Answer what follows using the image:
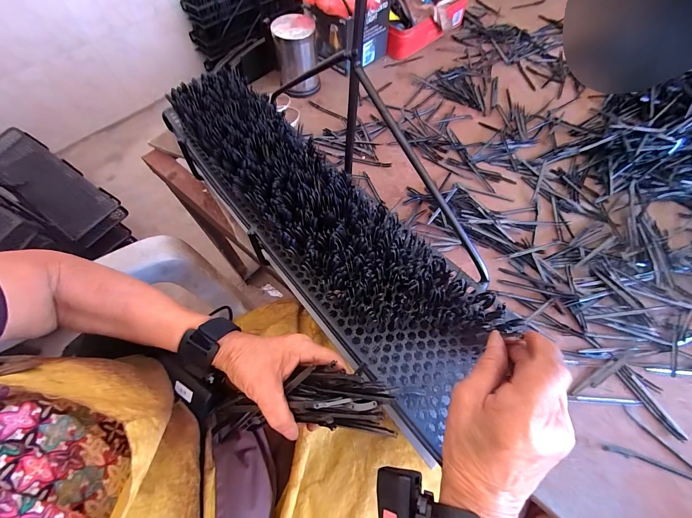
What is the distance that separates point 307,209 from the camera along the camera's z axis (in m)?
0.321

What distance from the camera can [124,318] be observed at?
275 mm

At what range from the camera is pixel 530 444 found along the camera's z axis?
0.150m

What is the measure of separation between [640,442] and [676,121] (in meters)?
0.549

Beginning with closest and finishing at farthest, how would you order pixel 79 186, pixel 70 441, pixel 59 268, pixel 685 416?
pixel 70 441, pixel 59 268, pixel 685 416, pixel 79 186

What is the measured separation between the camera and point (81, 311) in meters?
0.271

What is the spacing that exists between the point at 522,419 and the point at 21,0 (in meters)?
1.574

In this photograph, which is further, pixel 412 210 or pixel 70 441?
pixel 412 210

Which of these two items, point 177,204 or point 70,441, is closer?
point 70,441

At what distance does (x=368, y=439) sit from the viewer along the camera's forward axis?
36.7 centimetres

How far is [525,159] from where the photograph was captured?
53.6cm

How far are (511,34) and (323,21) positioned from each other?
0.440 meters

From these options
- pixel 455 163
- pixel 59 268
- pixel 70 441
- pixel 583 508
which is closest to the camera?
pixel 70 441

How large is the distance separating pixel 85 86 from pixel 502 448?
177.8cm

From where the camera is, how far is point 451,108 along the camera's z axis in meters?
0.608

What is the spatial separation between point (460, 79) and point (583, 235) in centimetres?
41.1

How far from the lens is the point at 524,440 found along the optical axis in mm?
151

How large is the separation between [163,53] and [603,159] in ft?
4.957

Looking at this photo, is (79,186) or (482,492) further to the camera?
(79,186)

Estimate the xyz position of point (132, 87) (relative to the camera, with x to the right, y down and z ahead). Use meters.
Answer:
(-0.920, -0.740, 1.284)

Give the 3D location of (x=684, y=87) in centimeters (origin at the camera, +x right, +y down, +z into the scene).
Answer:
(61.0, -31.0, 53.7)

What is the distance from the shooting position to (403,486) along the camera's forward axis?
0.209m

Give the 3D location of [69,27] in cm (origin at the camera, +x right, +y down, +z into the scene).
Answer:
(-91.8, -77.0, 99.0)
